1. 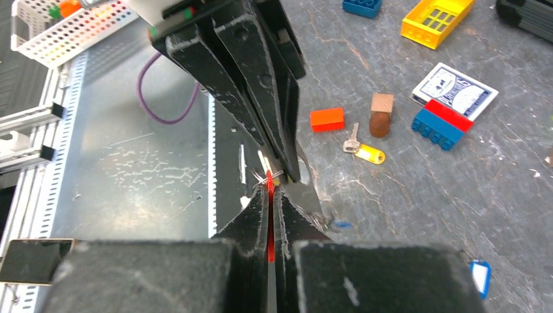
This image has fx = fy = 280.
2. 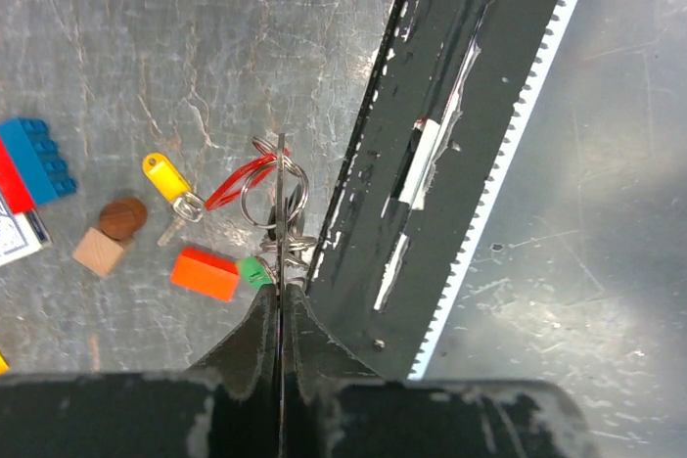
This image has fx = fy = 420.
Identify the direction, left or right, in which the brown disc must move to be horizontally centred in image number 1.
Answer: Left.
